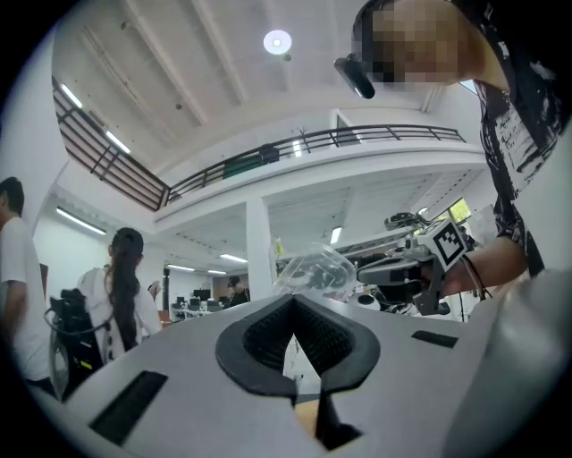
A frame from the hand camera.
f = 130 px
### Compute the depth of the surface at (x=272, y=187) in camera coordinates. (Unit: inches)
Approximately 67.9 inches.

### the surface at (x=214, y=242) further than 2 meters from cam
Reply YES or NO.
YES.

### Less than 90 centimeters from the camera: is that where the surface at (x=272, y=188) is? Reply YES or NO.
NO.

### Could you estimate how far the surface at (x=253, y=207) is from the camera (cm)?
Approximately 167.9 centimeters.

